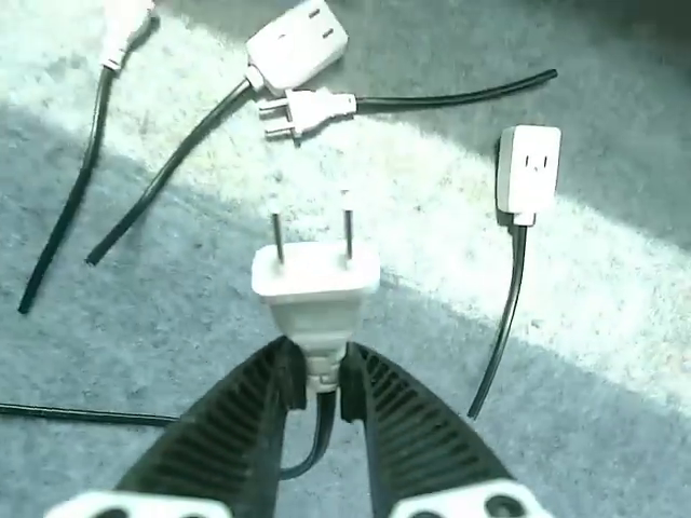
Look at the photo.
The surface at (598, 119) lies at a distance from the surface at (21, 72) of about 13 inches.
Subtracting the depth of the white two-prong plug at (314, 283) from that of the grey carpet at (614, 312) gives 9 inches.
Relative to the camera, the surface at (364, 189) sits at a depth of 11 inches.
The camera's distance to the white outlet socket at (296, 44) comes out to 10 inches.
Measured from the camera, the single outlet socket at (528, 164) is 11 inches away.
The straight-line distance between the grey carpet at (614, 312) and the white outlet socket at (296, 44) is 10 inches.
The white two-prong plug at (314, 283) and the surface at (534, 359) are 10 inches apart.
